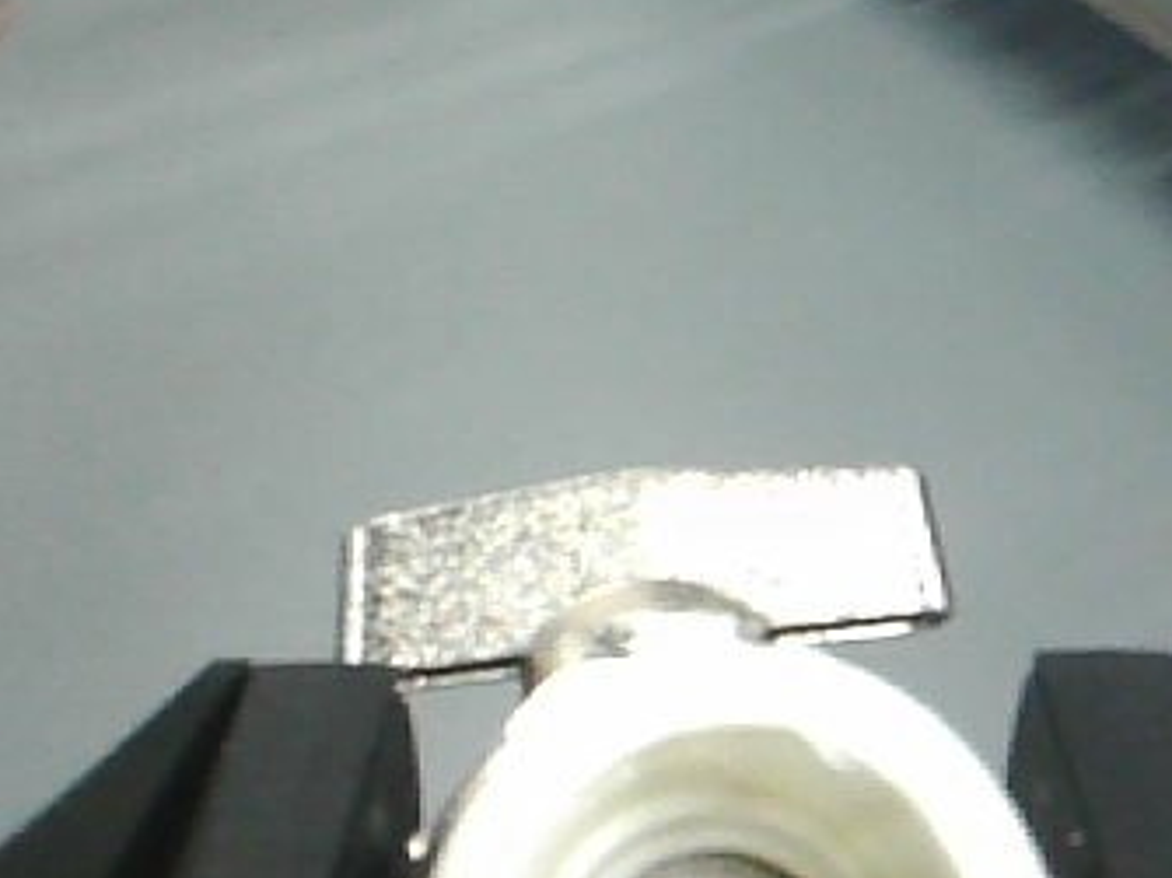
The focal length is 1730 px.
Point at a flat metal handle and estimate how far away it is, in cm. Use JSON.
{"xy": [645, 554], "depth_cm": 18.4}
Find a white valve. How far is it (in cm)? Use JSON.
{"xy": [718, 816], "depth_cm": 11.4}
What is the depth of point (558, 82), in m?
2.195
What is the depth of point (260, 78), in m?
2.226
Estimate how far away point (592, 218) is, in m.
1.966
